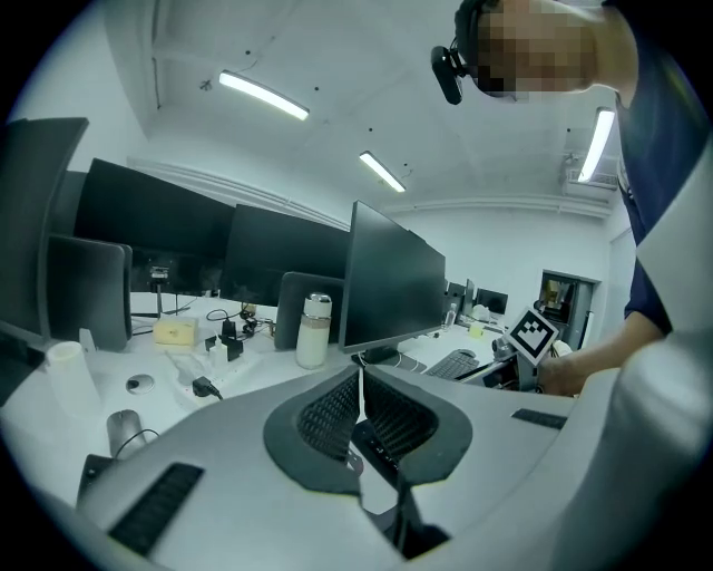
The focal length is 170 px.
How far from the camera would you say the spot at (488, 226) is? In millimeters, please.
2719 mm.
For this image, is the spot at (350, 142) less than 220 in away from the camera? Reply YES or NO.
YES.
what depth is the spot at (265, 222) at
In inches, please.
I'd estimate 22.1 in.
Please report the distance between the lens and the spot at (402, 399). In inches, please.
It's 2.6 in away.
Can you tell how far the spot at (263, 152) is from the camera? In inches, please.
Looks like 88.4 in.
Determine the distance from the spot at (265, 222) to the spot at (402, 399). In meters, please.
Just about 0.677 m.
